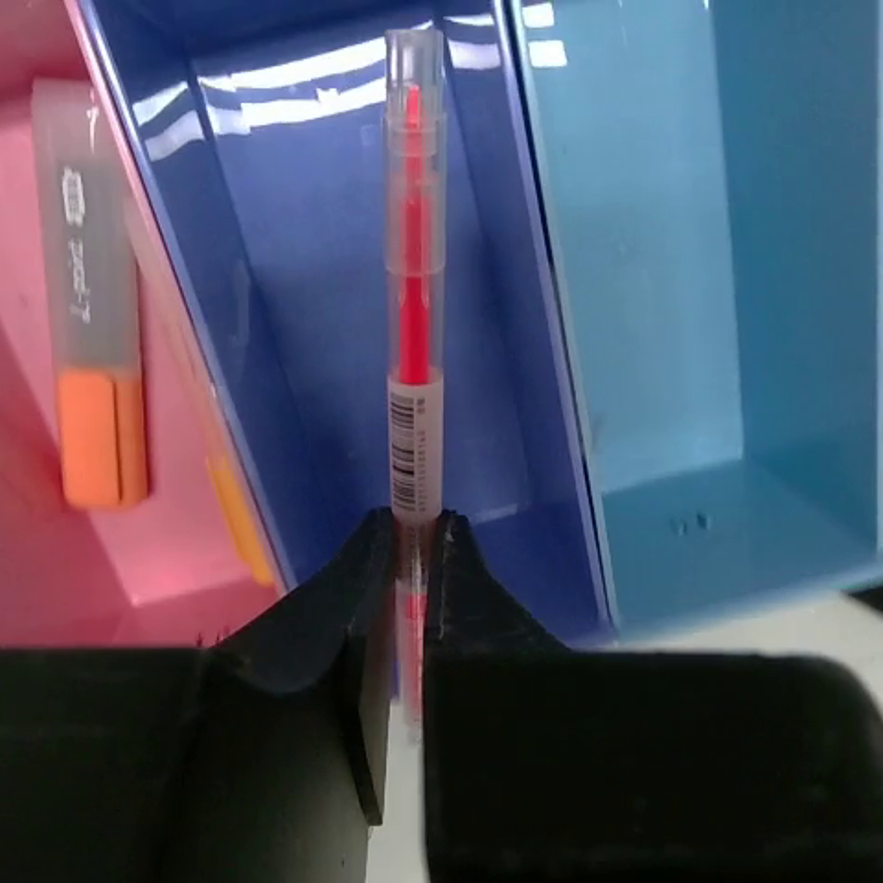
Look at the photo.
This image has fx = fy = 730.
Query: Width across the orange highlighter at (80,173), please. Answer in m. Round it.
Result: 0.02 metres
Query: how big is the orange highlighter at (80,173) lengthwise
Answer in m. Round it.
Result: 0.11 metres
